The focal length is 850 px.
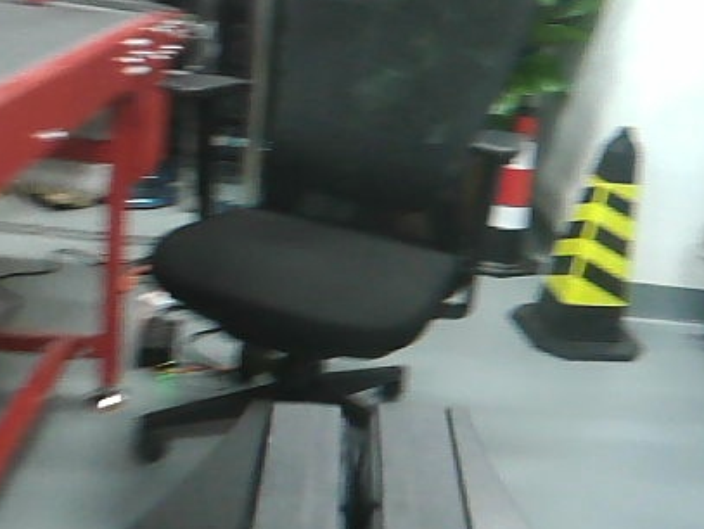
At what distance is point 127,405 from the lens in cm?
172.4

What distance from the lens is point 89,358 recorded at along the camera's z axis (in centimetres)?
187.7

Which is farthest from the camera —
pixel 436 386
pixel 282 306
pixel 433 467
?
pixel 436 386

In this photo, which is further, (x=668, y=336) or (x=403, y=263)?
(x=668, y=336)

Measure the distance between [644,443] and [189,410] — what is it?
99.5 centimetres

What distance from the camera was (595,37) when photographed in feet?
8.792

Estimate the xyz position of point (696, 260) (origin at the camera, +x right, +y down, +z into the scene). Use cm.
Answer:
(100.1, -1.2, 251.7)

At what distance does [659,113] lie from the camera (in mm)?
2400

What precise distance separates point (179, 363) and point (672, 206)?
4.836ft

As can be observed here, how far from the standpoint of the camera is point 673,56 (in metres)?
2.355

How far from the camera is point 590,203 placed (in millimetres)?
2257

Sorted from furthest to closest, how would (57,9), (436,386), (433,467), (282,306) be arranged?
(436,386)
(57,9)
(282,306)
(433,467)

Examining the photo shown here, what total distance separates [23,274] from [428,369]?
43.13 inches

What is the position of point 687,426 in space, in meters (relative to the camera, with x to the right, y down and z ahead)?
(0.774, 0.374, 1.989)

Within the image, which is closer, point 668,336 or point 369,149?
point 369,149

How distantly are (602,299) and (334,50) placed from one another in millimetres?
1068

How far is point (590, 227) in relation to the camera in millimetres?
2253

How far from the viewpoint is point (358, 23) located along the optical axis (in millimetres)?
1657

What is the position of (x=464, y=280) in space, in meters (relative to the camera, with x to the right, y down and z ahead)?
(0.198, 0.029, 1.504)

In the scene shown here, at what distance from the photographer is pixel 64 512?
4.592 ft

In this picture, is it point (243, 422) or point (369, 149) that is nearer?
point (243, 422)

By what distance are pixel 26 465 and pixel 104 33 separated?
0.758 metres

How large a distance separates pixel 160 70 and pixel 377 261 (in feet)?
2.069
